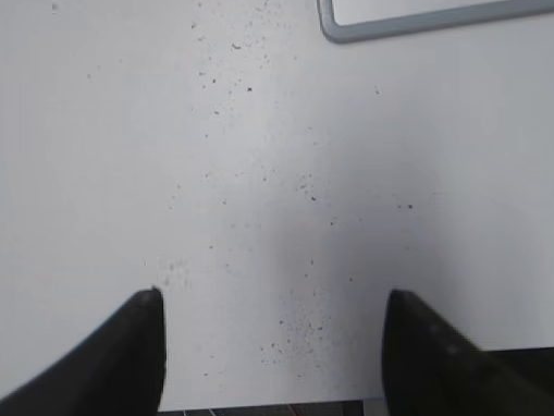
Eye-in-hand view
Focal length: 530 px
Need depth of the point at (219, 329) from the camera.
32.0 cm
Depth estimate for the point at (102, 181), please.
31.5 cm
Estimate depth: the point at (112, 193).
31.5 cm
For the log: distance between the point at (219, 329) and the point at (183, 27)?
17.7 cm
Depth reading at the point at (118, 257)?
32.0 cm
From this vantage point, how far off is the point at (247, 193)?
31.0 cm
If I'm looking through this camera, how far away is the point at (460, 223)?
30.2 cm
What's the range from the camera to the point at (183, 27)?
30.1 cm
